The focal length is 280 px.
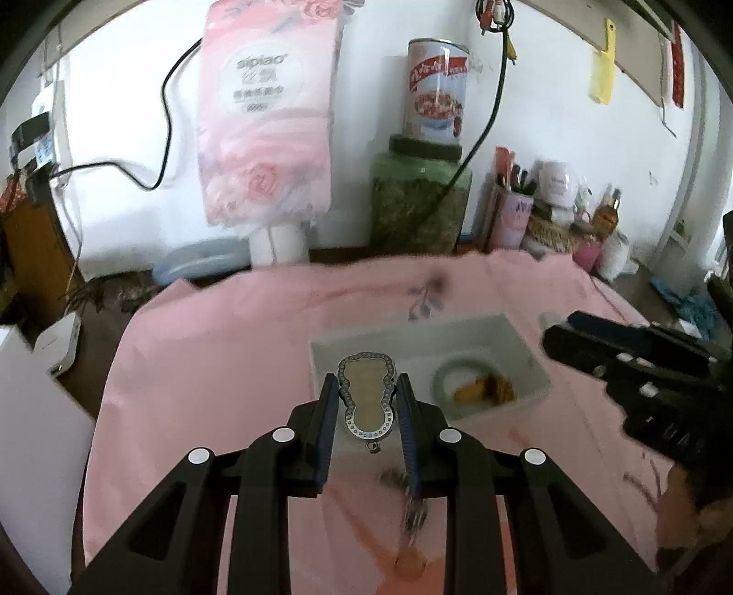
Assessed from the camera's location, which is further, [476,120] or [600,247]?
[600,247]

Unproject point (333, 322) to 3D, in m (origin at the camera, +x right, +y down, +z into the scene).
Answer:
(-0.035, 0.011, 0.281)

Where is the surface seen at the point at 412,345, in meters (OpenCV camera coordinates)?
(0.039, 0.030, 0.244)

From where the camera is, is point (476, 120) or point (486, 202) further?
point (486, 202)

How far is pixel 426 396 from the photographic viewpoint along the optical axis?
22.7cm

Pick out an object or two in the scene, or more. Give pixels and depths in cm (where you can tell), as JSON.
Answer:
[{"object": "white jewelry box", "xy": [527, 362], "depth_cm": 21.9}, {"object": "jade bangle", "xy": [462, 371]}, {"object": "gourd-shaped silver-rimmed pendant", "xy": [366, 398], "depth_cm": 11.6}, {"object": "black cable", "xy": [500, 85]}, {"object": "orange ring", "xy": [408, 563]}, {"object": "tin can", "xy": [435, 105], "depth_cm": 21.5}]

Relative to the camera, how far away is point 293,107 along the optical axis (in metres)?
0.192

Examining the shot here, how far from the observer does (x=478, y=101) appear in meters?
0.280

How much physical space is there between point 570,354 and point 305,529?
19.1cm

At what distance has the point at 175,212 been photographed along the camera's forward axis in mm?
318

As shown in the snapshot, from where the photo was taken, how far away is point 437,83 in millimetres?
198

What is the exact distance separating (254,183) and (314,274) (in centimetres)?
11.1

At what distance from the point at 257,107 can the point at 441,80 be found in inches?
6.84

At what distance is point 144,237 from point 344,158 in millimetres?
327

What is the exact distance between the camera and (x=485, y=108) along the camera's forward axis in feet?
0.942

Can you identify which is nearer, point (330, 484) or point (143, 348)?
point (330, 484)

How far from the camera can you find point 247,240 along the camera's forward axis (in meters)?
0.363

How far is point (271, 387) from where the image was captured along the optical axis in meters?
0.225
